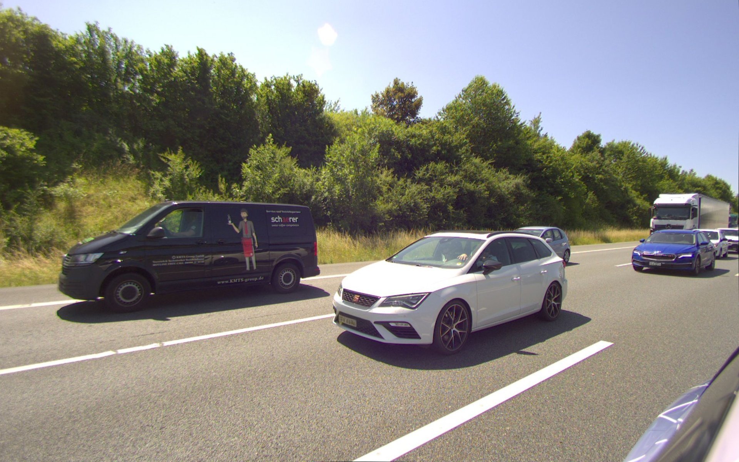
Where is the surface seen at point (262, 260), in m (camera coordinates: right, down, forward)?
(-2.13, 0.68, 7.94)

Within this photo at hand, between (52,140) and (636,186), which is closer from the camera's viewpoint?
(52,140)

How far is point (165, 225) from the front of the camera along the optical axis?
6795 millimetres

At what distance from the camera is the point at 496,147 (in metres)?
34.5

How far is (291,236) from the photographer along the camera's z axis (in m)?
8.41

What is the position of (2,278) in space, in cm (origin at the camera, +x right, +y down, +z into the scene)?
(-901, 124, 952)

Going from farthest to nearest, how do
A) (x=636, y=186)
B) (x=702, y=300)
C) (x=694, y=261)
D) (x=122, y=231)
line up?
(x=636, y=186)
(x=694, y=261)
(x=702, y=300)
(x=122, y=231)

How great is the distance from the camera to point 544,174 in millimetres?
36464

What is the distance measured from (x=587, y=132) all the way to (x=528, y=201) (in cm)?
3420

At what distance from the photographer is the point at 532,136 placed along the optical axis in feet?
134

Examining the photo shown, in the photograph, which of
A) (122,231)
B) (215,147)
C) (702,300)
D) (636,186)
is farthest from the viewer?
(636,186)

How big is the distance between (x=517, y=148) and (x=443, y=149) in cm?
941

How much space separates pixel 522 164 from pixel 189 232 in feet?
111

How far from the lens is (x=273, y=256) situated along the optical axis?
8.15m

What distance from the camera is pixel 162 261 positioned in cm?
677

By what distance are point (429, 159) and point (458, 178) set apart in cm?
383

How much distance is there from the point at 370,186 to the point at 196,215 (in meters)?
13.8

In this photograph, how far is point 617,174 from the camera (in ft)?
189

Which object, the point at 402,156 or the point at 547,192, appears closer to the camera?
the point at 402,156

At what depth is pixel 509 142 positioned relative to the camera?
33823 millimetres

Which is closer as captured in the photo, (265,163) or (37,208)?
(37,208)

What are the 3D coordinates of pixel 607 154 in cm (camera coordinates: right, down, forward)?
(3580, -1028, 5640)

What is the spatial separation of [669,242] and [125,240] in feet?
52.1
